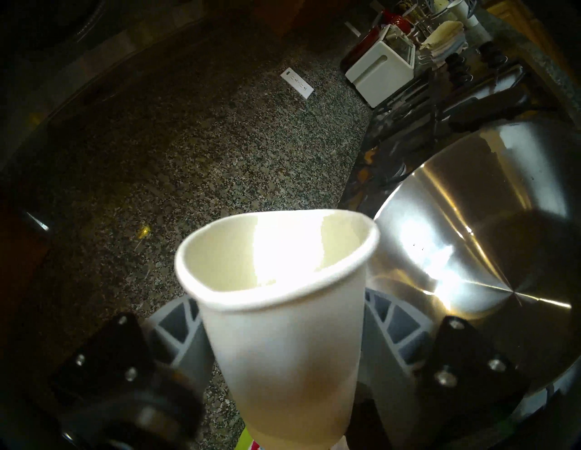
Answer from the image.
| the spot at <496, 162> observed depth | 16.6 centimeters. |
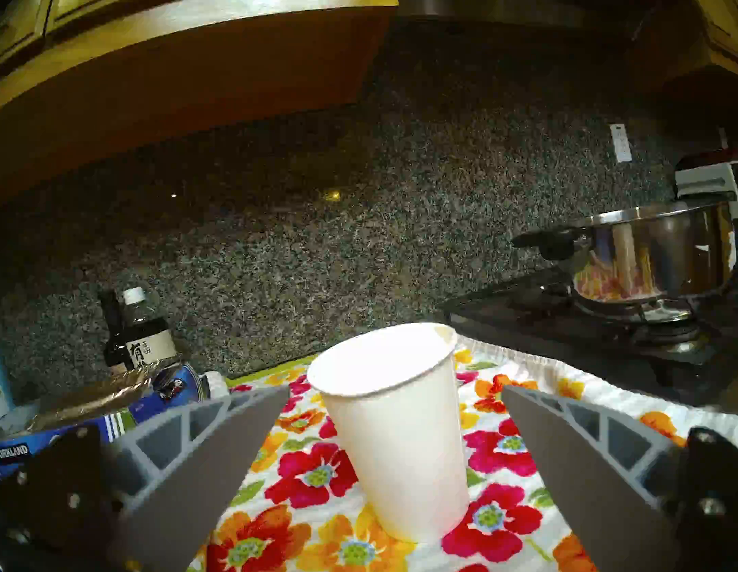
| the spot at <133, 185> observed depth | 56.3 centimeters. |
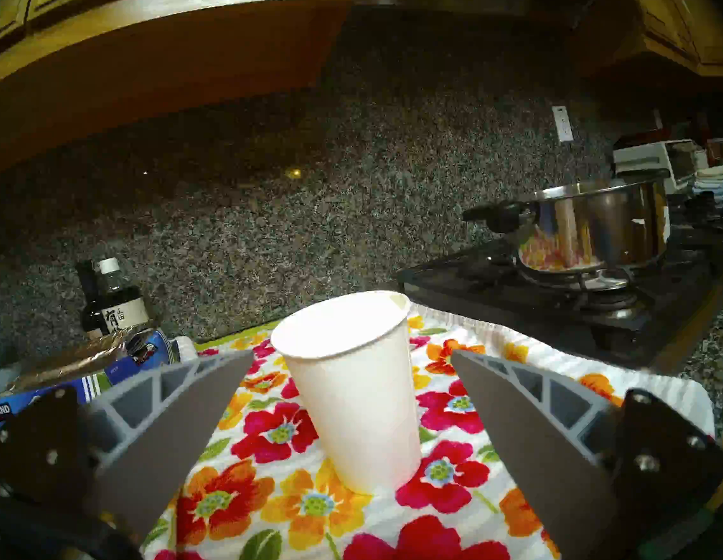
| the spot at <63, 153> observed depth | 46.5 centimeters. |
